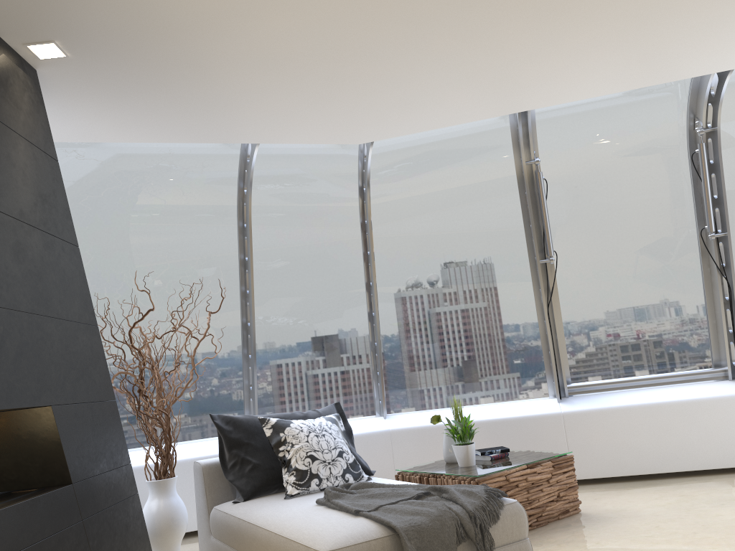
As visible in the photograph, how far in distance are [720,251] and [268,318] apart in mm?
3990

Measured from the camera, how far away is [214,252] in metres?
5.70

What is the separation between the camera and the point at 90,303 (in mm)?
3667

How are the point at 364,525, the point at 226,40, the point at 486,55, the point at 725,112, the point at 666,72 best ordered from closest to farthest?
the point at 364,525 → the point at 226,40 → the point at 486,55 → the point at 666,72 → the point at 725,112

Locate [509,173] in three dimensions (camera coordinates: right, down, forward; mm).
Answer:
(1301, -934, 5814)

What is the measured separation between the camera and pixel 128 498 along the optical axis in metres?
3.90

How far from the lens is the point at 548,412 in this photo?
18.3 feet

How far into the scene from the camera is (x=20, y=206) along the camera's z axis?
3.02 metres

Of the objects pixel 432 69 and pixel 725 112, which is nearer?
pixel 432 69

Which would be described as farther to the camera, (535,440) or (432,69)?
(535,440)

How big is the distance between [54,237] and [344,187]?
3.09m

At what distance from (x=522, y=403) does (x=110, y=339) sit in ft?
12.2

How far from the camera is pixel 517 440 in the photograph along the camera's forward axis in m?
5.60

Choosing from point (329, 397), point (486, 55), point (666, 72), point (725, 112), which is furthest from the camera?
point (329, 397)

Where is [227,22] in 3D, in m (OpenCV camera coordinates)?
(-0.68, -1.24, 3.12)

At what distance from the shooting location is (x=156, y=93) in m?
3.75

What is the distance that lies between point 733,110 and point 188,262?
483 cm

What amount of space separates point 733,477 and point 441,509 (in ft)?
11.0

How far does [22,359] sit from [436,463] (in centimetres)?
300

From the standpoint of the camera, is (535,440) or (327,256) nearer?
(535,440)

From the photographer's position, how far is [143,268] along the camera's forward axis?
18.1 feet

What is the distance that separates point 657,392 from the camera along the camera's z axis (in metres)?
5.58

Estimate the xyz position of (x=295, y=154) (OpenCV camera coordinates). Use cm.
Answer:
(-64, -107, 562)
